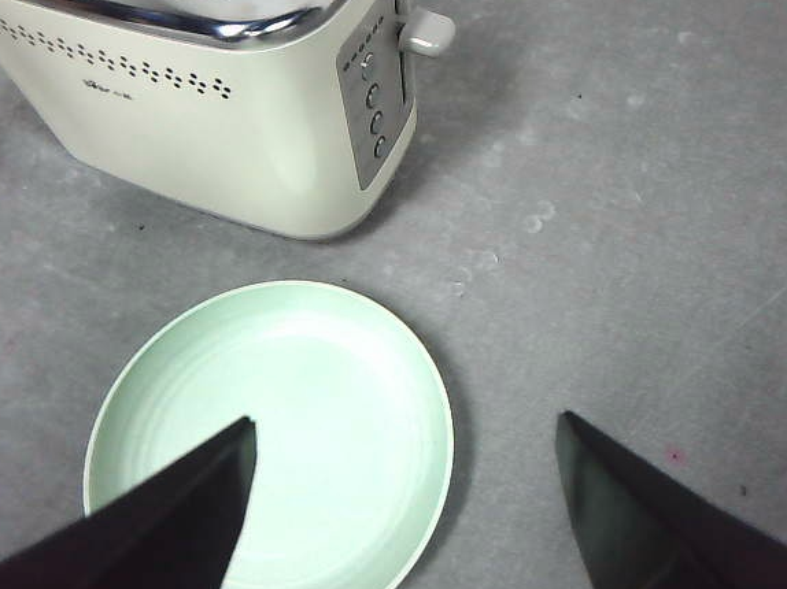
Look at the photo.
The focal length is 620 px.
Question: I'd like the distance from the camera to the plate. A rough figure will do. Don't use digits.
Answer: three hundred sixty-six millimetres

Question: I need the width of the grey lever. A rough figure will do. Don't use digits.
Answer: twenty-nine millimetres

